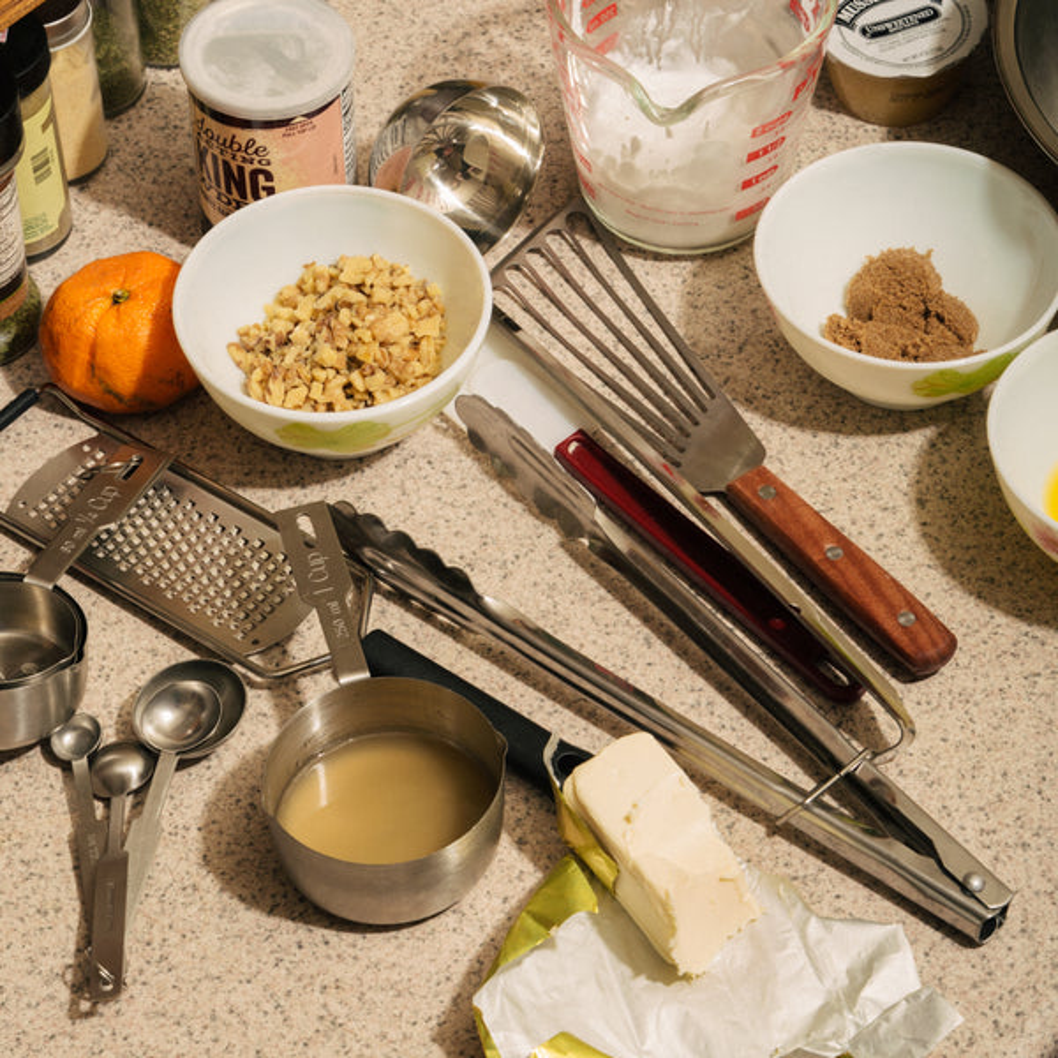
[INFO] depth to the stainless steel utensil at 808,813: 76.2cm
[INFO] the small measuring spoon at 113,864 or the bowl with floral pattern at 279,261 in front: the small measuring spoon
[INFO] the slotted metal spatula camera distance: 87.5cm
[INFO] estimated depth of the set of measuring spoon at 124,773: 77.2cm
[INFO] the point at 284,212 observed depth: 87.3cm
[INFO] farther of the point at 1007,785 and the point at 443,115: the point at 443,115
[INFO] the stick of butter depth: 70.7cm
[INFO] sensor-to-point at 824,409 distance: 90.4cm
